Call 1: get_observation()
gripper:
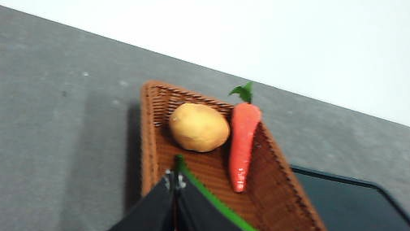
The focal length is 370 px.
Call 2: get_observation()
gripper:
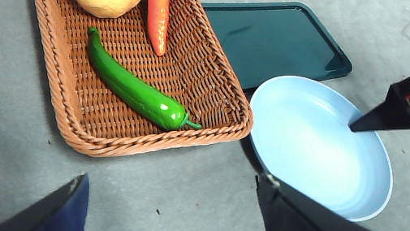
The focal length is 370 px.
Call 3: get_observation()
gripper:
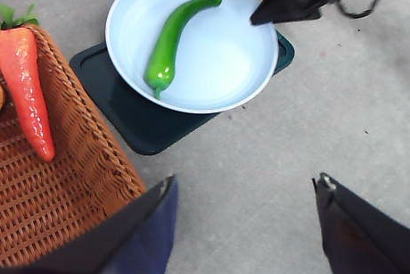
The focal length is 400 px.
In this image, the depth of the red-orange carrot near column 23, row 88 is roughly four hundred three millimetres.
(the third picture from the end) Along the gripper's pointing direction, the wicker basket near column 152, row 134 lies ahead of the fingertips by two hundred sixty-one millimetres.
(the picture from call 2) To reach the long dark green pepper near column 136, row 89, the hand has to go left.
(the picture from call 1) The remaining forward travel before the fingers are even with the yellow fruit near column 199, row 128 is three hundred five millimetres.
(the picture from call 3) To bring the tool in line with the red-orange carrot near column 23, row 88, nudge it left.
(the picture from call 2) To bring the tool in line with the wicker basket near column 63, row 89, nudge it left.
